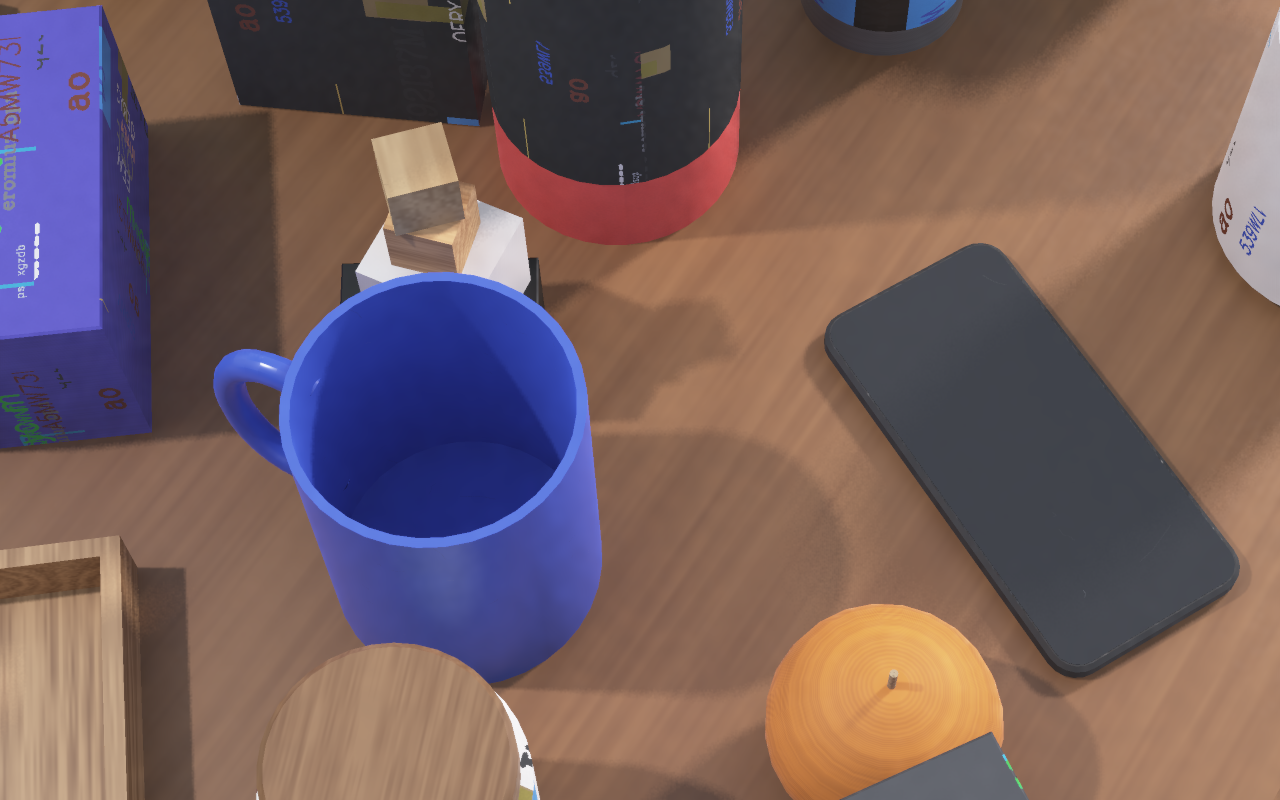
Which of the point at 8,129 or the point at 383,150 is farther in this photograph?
the point at 8,129

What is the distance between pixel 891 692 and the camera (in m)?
0.68

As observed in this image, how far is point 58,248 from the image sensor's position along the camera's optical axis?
0.75 meters

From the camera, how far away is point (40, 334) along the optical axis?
28.94 inches

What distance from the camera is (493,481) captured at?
78.7 cm

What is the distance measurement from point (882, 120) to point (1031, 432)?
0.14m

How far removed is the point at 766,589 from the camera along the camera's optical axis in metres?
0.77

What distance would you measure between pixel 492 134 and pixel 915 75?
158 mm

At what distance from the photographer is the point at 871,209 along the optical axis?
0.84m

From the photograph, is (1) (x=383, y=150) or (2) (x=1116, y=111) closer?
(1) (x=383, y=150)

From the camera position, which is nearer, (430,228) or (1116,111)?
(430,228)

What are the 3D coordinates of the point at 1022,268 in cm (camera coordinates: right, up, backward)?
(13.5, 4.6, -82.4)

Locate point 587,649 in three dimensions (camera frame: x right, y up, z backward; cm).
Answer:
(-1.7, -8.2, -76.3)

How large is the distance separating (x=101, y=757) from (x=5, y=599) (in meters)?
0.07

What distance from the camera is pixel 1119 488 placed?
2.544ft

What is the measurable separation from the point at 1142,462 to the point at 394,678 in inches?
10.90

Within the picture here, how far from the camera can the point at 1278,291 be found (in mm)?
802
